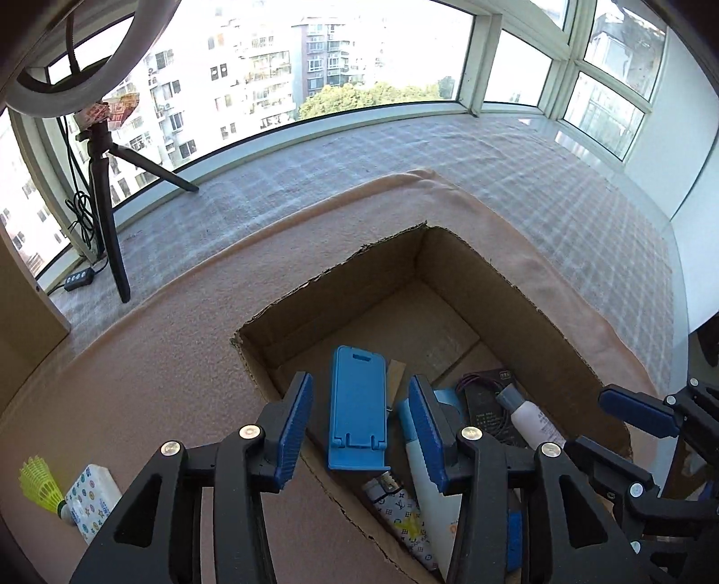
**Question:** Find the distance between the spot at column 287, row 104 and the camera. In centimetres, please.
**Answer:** ~37.3 centimeters.

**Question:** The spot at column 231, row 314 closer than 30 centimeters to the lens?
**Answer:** Yes.

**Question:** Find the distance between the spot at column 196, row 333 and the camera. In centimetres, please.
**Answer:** ~21.2 centimeters.

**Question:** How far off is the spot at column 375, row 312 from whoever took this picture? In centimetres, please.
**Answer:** ~22.7 centimeters.

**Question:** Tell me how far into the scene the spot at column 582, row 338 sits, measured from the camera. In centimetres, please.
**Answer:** ~22.8 centimeters.

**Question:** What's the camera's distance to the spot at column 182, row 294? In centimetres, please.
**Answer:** ~23.2 centimeters.

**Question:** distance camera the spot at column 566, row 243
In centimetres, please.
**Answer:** ~31.5 centimeters.

